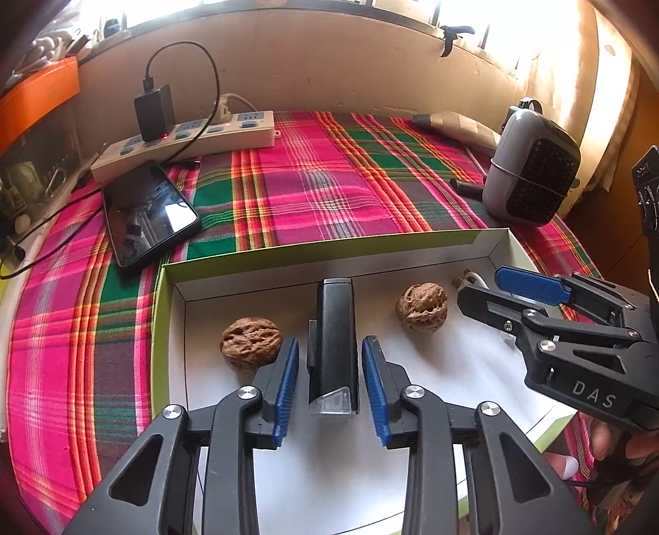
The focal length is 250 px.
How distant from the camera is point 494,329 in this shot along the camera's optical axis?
151mm

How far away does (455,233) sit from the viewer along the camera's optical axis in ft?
0.50

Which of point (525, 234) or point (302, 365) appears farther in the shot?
point (525, 234)

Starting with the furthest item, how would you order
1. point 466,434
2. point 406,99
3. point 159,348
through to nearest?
point 406,99
point 159,348
point 466,434

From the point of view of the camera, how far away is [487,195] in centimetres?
22.3

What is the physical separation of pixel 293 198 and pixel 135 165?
217mm

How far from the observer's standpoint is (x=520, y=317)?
9.6 cm

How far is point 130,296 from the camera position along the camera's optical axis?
13.4 cm

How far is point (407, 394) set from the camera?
0.08 meters

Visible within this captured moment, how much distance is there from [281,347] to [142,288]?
0.374 ft

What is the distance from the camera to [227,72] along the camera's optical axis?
28.4 cm

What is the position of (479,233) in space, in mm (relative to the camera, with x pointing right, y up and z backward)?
(110, 34, -161)

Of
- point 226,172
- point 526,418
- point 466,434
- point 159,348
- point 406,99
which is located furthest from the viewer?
point 406,99

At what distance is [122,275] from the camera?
5.60 inches

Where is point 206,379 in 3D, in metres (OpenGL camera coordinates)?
(-0.064, -0.052, -0.114)

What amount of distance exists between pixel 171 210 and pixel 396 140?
0.31 meters

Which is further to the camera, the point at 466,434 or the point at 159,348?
the point at 159,348

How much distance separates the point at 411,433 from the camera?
64mm

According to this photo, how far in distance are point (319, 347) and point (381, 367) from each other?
30 millimetres

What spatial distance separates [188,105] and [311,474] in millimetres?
494

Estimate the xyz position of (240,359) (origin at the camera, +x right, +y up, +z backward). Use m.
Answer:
(-0.039, -0.036, -0.104)

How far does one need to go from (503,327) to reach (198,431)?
0.14m

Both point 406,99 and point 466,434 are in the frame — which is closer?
point 466,434
